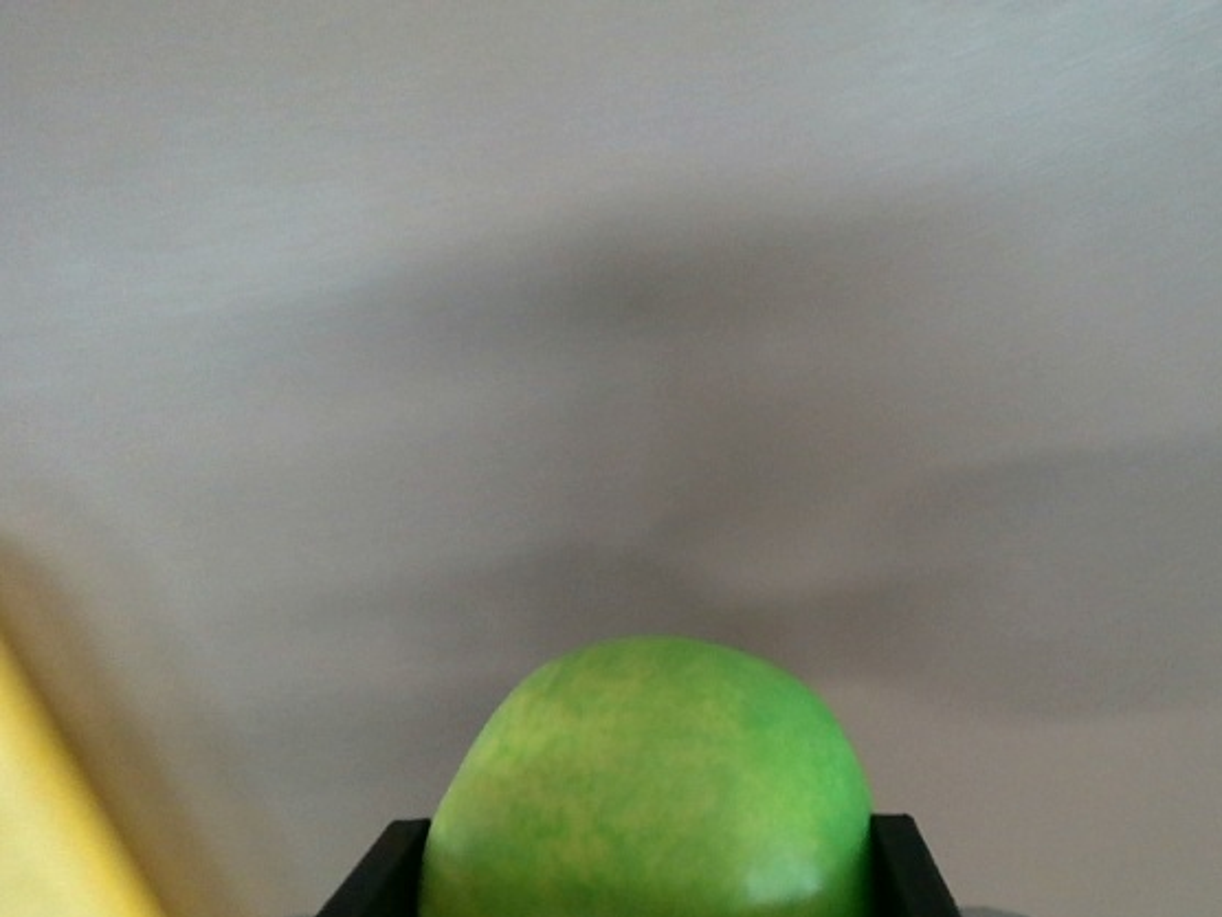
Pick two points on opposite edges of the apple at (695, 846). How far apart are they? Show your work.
True size ≈ 7.1 cm
Edge pixels: (427, 846), (867, 846)
Size in the image = 867 - 427 = 440 px
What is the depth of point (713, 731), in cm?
13.6
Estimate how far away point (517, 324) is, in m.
0.230
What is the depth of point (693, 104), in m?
0.200
